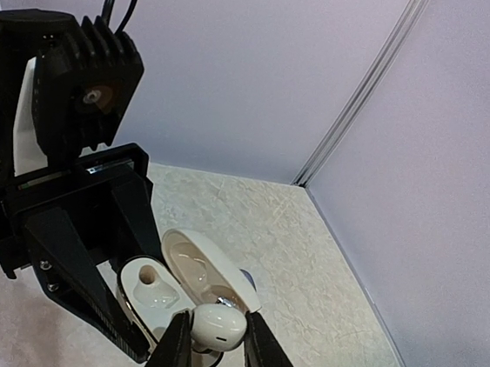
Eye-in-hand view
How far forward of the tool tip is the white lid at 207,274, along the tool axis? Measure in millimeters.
About 21 mm along the axis.

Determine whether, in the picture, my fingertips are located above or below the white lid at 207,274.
The fingertips appear below the white lid at 207,274 in the picture.

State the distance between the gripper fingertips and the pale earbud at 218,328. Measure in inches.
Something like 0.5 in.

